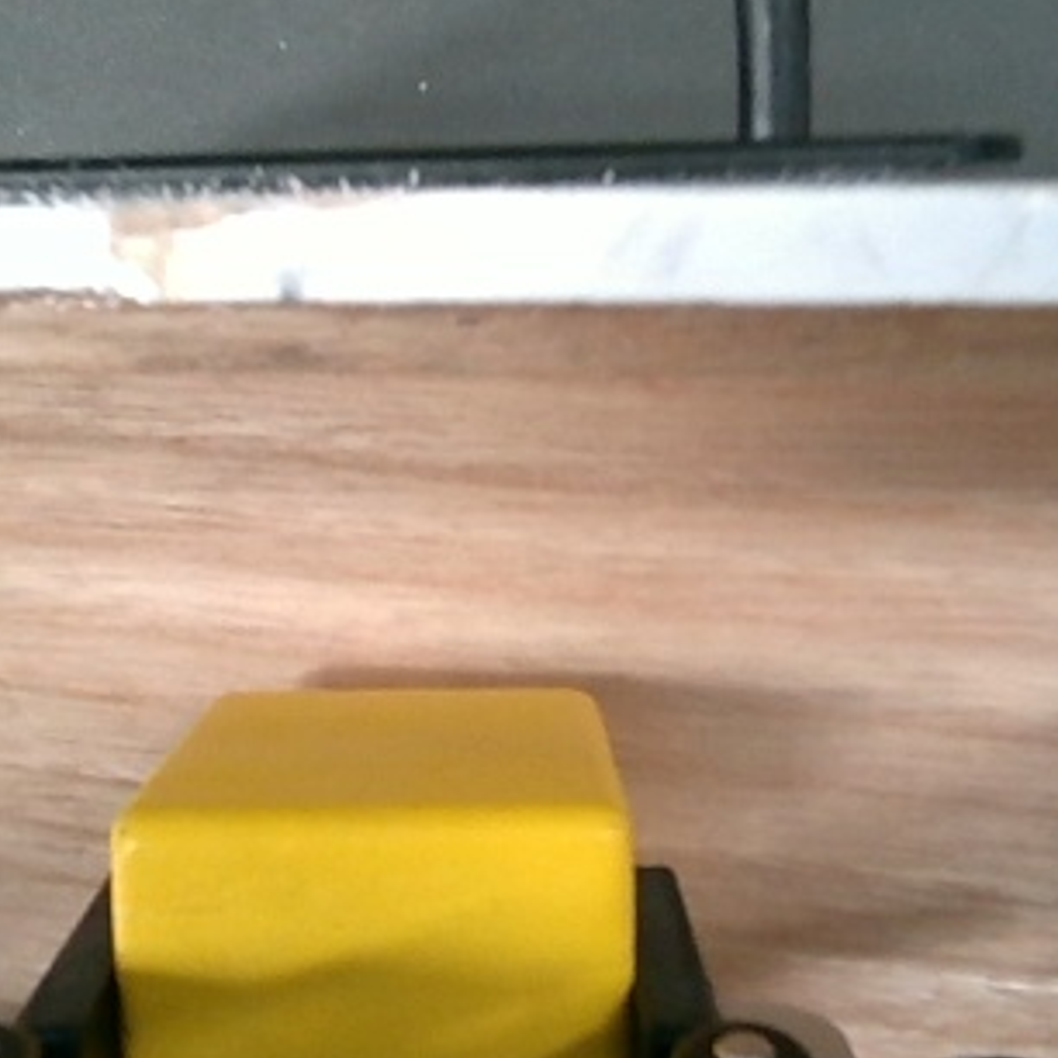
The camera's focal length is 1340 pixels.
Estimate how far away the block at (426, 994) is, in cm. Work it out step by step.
Actual size ≈ 4.6 cm
Edges: (122, 994), (630, 994)
Size in pixels = 630 − 122 = 508 px
Depth = focal length × actual size ÷ size in pixels = 1340 × 4.6 ÷ 508 = 12.1 cm
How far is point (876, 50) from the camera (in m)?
0.258
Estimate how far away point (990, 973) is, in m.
0.171
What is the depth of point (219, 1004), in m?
0.121
